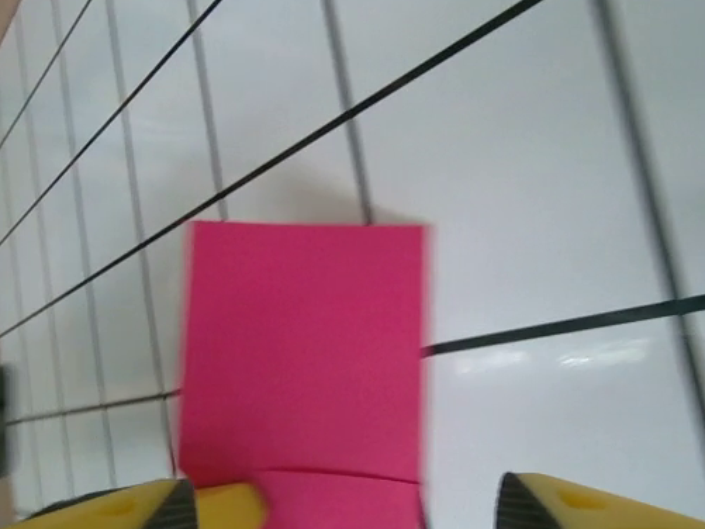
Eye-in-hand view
Prompt: Looking at this photo, is point [518, 528] farther from the camera than point [645, 298]?
[A] No
[B] Yes
Response: [A] No

Prompt: how far away is point [615, 439] from the camera in this shot
[A] 229 millimetres
[B] 158 millimetres
[C] 109 millimetres
Response: [B] 158 millimetres

Prompt: Now determine: point [68, 252] or point [235, 208], which is farther from the camera?
[A] point [235, 208]
[B] point [68, 252]
Response: [B] point [68, 252]

Prompt: Could you estimate how far point [462, 197] is from the camera?
[A] 194 millimetres
[B] 298 millimetres
Response: [A] 194 millimetres

Prompt: Give an estimate of the distance between point [68, 252] and point [518, 528].
[A] 1003 millimetres
[B] 469 millimetres
Response: [B] 469 millimetres

Prompt: How far is point [462, 197] from point [615, 439]?
[A] 90 millimetres
[B] 56 millimetres
Response: [A] 90 millimetres

